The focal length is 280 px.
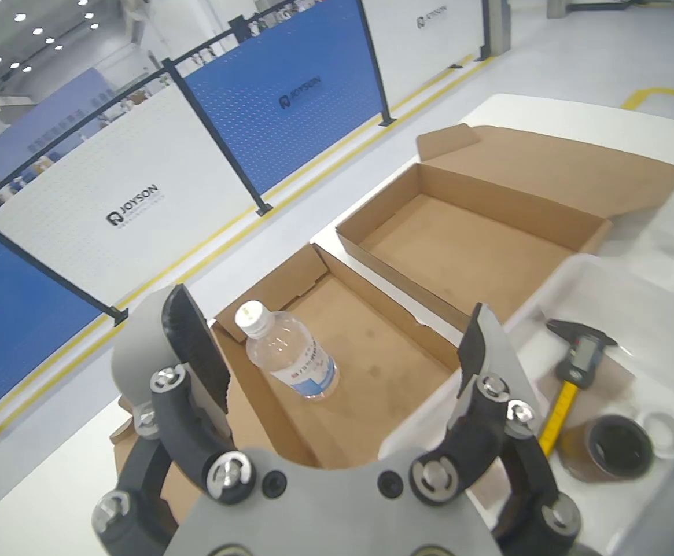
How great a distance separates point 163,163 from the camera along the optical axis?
191.7 centimetres

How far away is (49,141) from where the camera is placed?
5.494 ft

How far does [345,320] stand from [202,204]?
2.183m

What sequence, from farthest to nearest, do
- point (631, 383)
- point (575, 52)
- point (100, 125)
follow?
point (575, 52)
point (100, 125)
point (631, 383)

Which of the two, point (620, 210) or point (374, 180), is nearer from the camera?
point (620, 210)

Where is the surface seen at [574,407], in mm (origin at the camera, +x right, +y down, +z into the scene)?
(253, 137, 278)

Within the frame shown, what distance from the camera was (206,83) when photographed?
72.06 inches

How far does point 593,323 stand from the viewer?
321 millimetres

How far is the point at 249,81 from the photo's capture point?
6.440 ft

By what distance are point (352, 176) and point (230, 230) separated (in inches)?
44.35

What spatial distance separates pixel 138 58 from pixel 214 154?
4.435ft

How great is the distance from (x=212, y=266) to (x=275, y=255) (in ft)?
1.897

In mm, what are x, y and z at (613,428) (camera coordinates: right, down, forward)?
(231, 125, 210)

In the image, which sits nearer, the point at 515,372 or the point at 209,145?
the point at 515,372

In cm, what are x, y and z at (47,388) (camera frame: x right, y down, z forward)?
(-225.1, 84.9, 192.3)

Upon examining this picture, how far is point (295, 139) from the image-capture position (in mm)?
2366

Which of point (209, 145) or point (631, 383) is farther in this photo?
point (209, 145)

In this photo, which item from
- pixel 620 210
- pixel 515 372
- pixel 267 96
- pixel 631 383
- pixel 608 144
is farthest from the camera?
pixel 267 96

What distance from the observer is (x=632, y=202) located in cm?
34.4

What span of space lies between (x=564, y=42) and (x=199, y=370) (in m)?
3.944

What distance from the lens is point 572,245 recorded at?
1.266 feet

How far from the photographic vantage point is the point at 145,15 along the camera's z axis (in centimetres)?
227.4

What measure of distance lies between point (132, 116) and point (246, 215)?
102.5 centimetres
